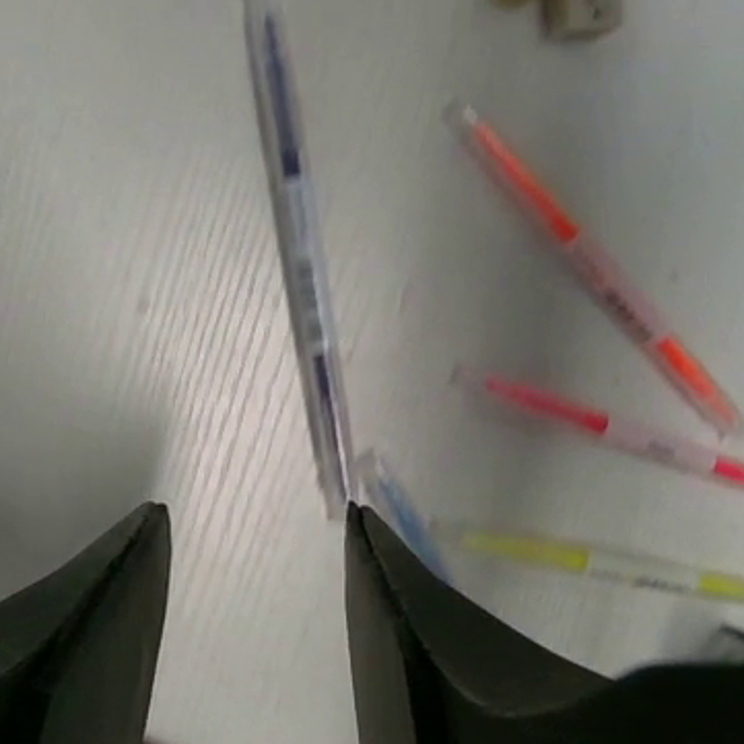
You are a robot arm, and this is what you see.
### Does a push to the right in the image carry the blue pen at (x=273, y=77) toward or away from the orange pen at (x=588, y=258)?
toward

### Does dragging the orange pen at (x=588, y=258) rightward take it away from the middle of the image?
yes

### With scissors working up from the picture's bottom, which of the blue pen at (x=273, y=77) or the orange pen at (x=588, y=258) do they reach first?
the orange pen

